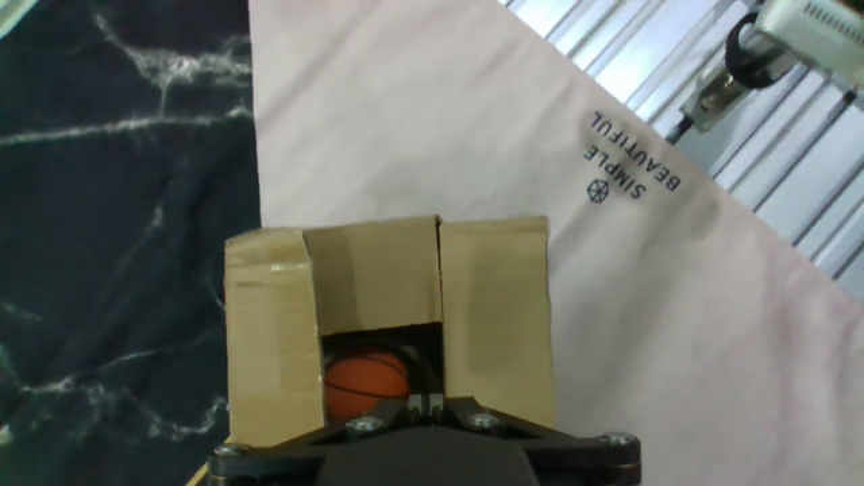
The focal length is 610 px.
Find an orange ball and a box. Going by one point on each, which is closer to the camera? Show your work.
Orange ball: at (365, 377), depth ≈ 39.5 cm
Box: at (367, 277), depth ≈ 32.3 cm
Comparison: 32.3 < 39.5
Answer: box
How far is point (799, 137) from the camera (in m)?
0.472
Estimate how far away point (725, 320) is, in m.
0.458
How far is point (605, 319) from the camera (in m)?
0.457
